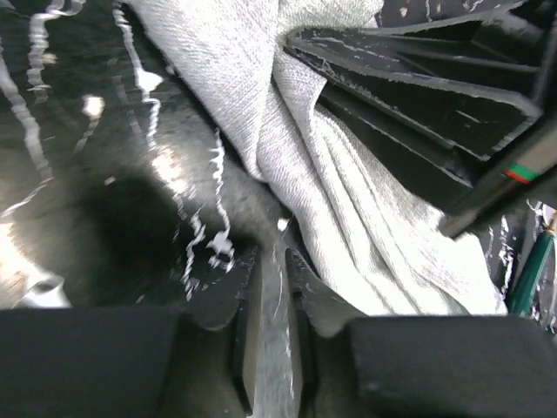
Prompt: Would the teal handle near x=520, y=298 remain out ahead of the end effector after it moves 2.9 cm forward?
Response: Yes.

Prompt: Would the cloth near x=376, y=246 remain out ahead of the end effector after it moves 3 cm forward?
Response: No.

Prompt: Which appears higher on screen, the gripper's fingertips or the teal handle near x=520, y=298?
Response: In the picture, the gripper's fingertips appear higher than the teal handle near x=520, y=298.

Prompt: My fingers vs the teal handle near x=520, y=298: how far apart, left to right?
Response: That's 19.7 cm to the right.

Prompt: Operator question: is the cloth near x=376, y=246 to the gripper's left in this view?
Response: No.

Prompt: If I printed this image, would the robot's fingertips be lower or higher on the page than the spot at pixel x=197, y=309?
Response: The robot's fingertips are higher in the image.

